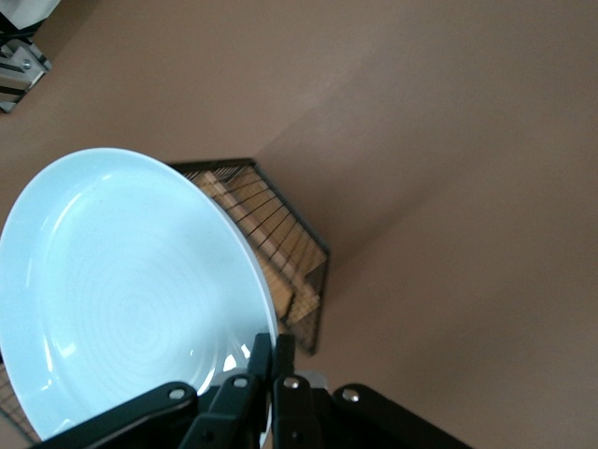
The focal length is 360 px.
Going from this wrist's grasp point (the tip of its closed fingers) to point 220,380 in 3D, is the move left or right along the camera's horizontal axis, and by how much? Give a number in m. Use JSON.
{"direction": "left", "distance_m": 0.024}

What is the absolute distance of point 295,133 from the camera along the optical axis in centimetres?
44.5

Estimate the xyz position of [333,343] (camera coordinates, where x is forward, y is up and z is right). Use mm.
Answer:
(499, -163, 44)

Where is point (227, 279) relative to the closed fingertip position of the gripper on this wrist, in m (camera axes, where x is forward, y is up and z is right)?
(0.000, 0.036, -0.023)

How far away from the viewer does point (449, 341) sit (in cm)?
47.9

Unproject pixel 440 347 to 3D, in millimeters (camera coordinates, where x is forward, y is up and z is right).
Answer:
(482, -163, 187)

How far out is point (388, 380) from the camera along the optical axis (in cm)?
50.1

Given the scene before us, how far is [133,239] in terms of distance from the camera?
0.176 metres

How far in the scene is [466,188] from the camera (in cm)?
43.5

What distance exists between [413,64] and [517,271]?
0.930 feet

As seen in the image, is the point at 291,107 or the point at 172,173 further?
the point at 291,107

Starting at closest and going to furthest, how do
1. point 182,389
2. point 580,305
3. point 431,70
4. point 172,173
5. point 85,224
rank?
point 182,389 → point 172,173 → point 85,224 → point 431,70 → point 580,305

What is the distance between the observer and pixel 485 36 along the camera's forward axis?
398 mm

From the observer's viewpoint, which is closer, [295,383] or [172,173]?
[295,383]

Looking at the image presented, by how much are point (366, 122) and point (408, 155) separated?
6.5cm

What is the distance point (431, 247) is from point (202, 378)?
1.165ft

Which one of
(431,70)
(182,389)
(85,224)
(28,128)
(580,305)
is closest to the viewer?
(182,389)

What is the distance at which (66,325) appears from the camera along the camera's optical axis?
0.196m

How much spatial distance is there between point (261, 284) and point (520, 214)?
0.405 meters

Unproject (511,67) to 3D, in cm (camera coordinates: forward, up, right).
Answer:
(40.1, 17.7, 23.5)

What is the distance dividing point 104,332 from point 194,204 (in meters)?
0.092

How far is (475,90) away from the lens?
411 millimetres

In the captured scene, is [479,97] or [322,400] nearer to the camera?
[322,400]

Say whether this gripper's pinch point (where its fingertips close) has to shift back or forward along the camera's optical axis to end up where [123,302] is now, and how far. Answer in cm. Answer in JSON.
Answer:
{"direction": "forward", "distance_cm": 2.0}

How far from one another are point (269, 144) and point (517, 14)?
1.015 ft

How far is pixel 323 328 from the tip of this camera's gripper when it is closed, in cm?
34.4

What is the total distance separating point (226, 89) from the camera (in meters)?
0.443
